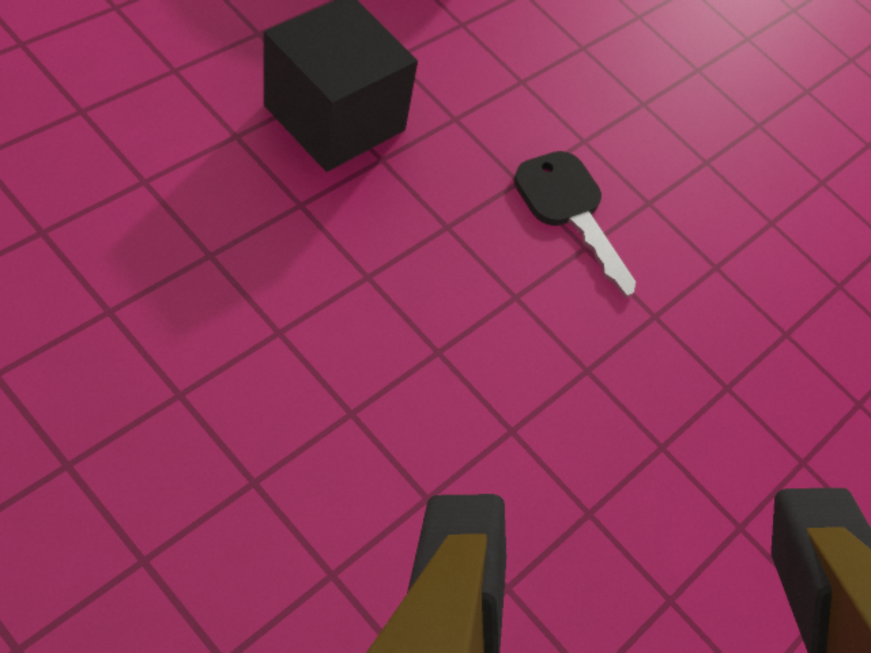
Relative to the jaws and in their own frame, the cube @ [338, 80] is 6.8 centimetres to the left, 3.6 centimetres up and 17.1 centimetres forward.
Only counting the approach direction, the key @ [572, 207] is forward of the fingertip plane by 19.1 centimetres.
In the pointing direction, the distance still to close between the jaws and point [48, 308] is 13.1 centimetres.
